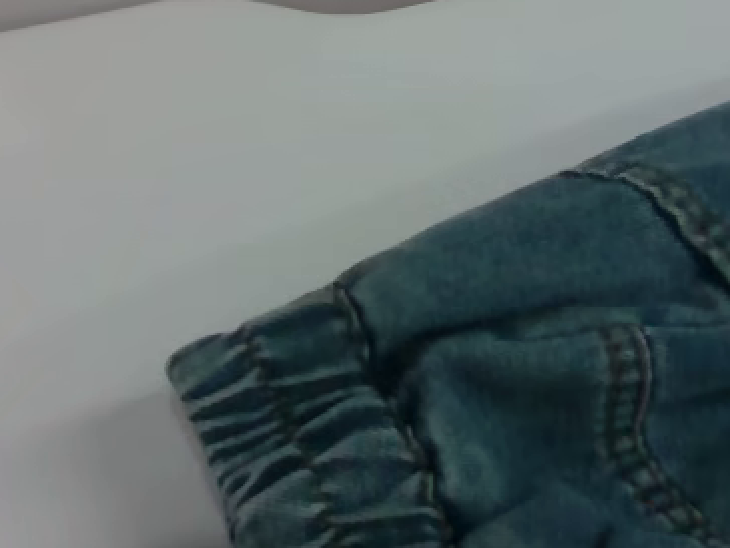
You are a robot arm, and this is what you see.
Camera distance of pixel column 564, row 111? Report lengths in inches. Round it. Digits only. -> 13
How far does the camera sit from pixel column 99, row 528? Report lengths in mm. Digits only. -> 259
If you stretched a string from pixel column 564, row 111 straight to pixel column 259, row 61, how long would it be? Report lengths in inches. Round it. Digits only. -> 3
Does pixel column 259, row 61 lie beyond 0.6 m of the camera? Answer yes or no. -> No.
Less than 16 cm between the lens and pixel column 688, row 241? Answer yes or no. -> No.
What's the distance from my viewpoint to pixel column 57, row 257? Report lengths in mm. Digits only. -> 301
